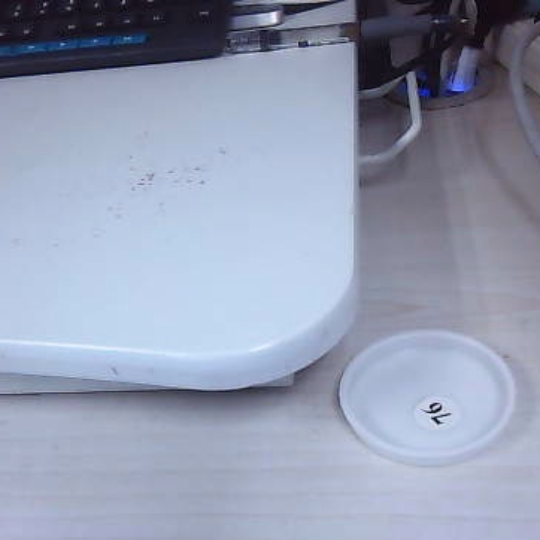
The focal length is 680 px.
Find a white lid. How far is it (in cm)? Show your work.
Pixel: (427, 396)
Opposite edges: (337, 398), (516, 398)
Apparent size = 516 − 337 = 179 px
Physical size ≈ 7.0 cm
Distance from the camera = focal length × physical size / apparent size = 680 × 7.0 / 179 = 26.6 cm
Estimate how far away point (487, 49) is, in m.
0.475
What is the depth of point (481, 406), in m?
0.270
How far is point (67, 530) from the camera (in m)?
0.256
